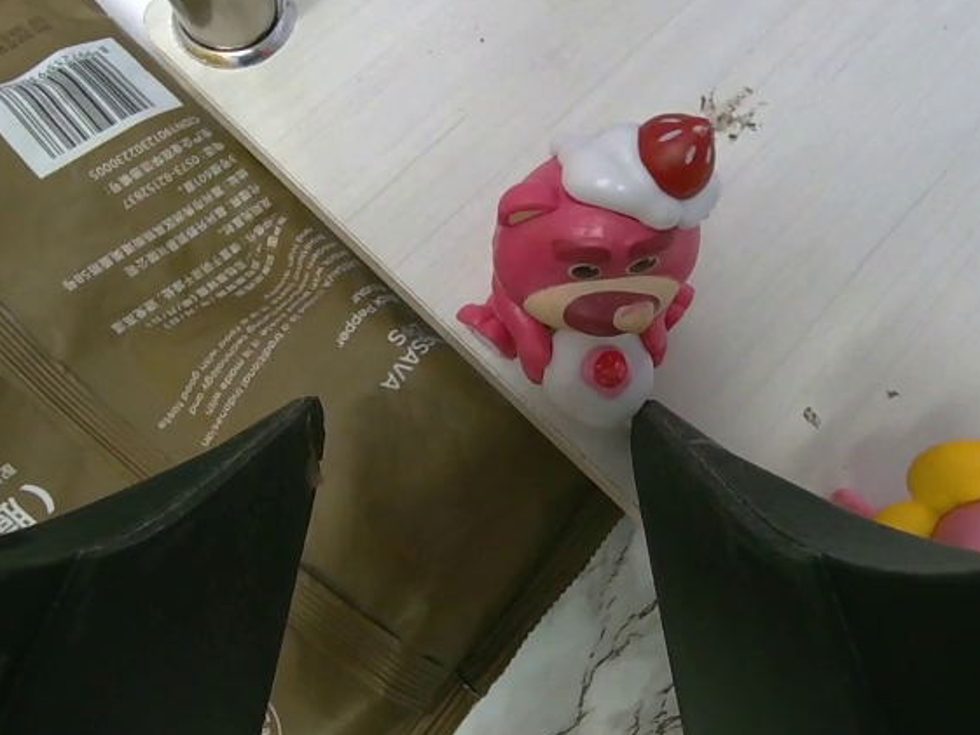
the pink toy located at (598,236) est. width: 36 millimetres.
nearest pick (the brown packet, the pink toy located at (598,236)): The pink toy.
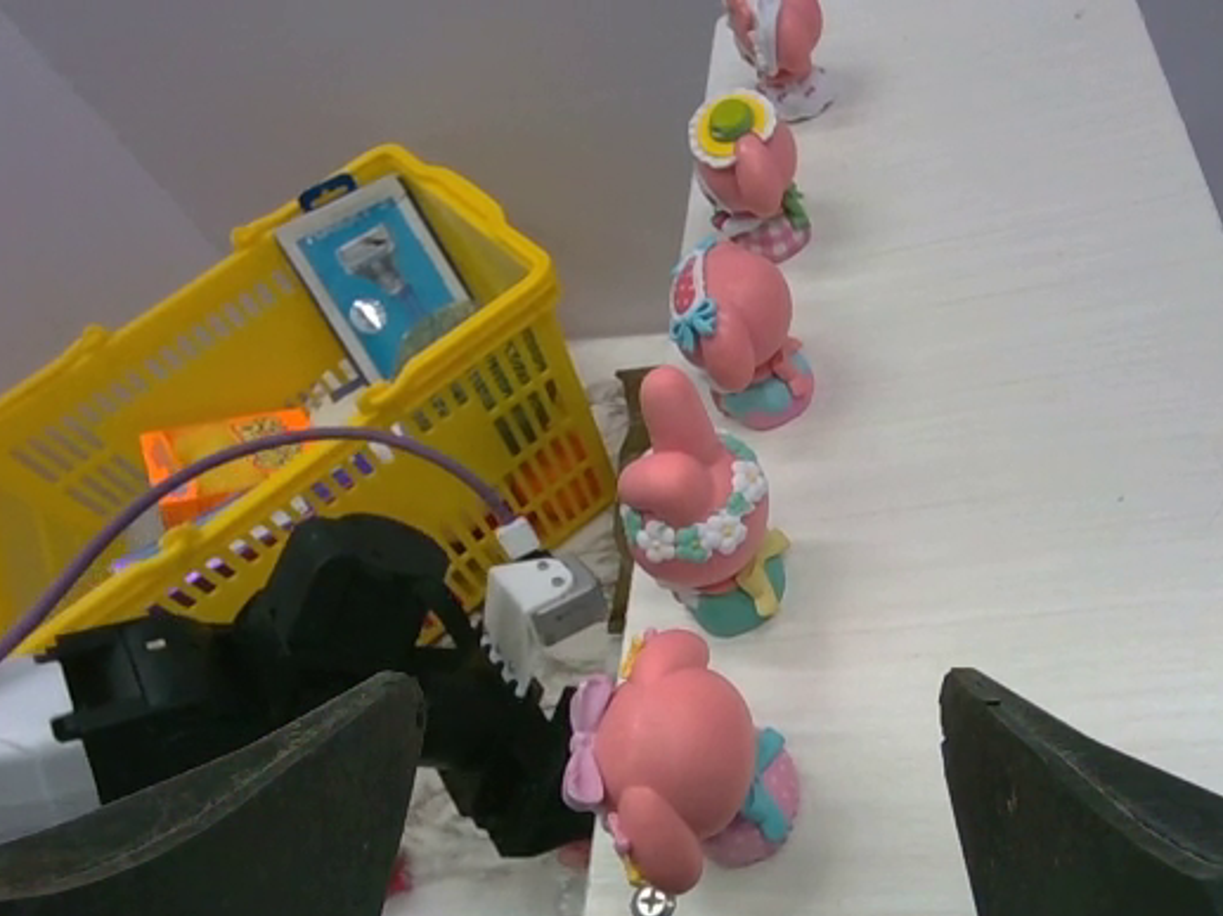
the red-and-pink toy located at (689,782) est. width: 40 millimetres.
